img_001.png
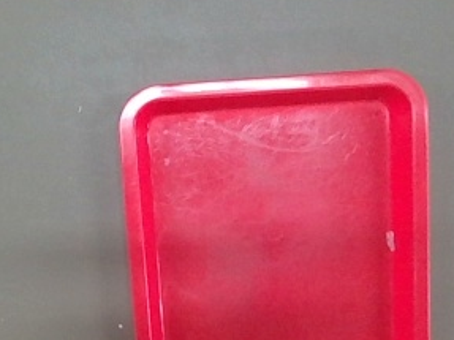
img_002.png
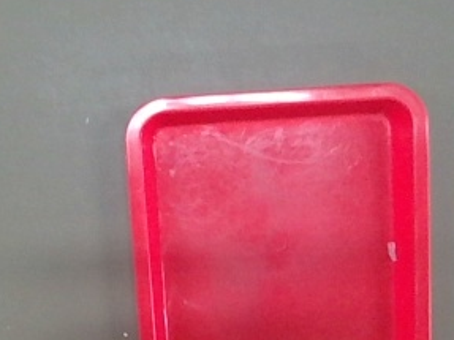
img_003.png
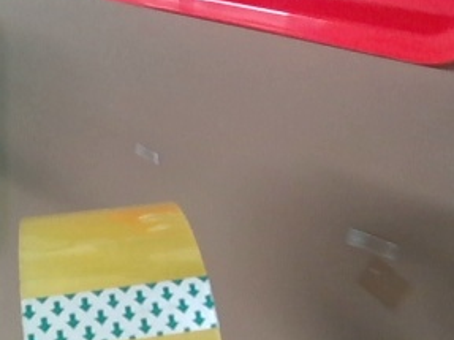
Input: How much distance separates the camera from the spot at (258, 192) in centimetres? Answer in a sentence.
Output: The estimated depth of the spot at (258, 192) from the camera is 44.0 centimetres.
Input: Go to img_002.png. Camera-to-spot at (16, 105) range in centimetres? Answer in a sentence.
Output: From the lens, the spot at (16, 105) is about 55.5 centimetres away.
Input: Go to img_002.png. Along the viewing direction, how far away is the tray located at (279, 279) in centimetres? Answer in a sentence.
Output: The estimated depth of the tray located at (279, 279) from the camera is 57.6 centimetres.
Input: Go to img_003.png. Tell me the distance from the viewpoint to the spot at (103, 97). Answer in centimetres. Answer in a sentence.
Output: By my estimate, the spot at (103, 97) is 54.3 centimetres from the camera.
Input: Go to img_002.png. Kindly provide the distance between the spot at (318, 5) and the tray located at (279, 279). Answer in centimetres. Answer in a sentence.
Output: The distance of the spot at (318, 5) from the tray located at (279, 279) is about 25.1 centimetres.
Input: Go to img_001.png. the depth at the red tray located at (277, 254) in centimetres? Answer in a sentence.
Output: The estimated depth of the red tray located at (277, 254) from the camera is 56.8 centimetres.
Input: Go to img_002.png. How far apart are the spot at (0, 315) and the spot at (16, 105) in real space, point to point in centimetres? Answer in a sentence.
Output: A string stretched from the spot at (0, 315) to the spot at (16, 105) would measure 20.0 centimetres.
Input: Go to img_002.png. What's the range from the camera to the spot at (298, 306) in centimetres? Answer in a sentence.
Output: The scene depth at the spot at (298, 306) is 57.8 centimetres.
